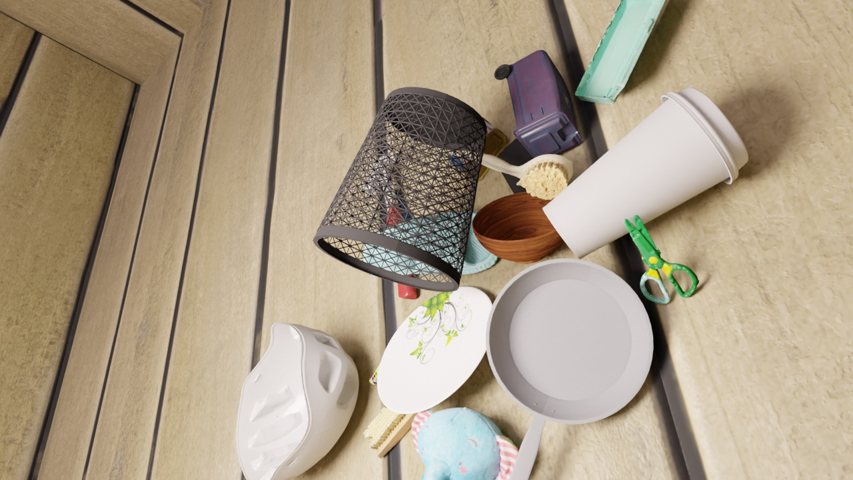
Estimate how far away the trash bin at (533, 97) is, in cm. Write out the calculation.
Edges: (524, 57), (557, 154)
True size across the line of sight ~ 16.2 cm
Size in pixels = sqrt((557 - 524)**2 + (154 - 57)**2) = 102 px
Focal length ~ 610 px
Depth = focal length * true size / size in pixels = 610 * 16.2 / 102 = 96.9 cm
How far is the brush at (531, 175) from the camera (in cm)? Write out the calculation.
Edges: (481, 165), (572, 165)
True size across the line of sight ~ 14.3 cm
Size in pixels = 572 - 481 = 91 px
Depth = focal length * true size / size in pixels = 610 * 14.3 / 91 = 95.9 cm
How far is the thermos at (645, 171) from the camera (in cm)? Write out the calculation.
Edges: (574, 254), (724, 114)
True size across the line of sight ~ 25.1 cm
Size in pixels = sqrt((724 - 574)**2 + (254 - 114)**2) = 205 px
Depth = focal length * true size / size in pixels = 610 * 25.1 / 205 = 74.7 cm
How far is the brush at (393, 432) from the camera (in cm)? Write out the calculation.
Edges: (415, 413), (377, 455)
True size across the line of sight ~ 9.1 cm
Size in pixels = sqrt((415 - 377)**2 + (455 - 413)**2) = 57 px
Depth = focal length * true size / size in pixels = 610 * 9.1 / 57 = 97.4 cm
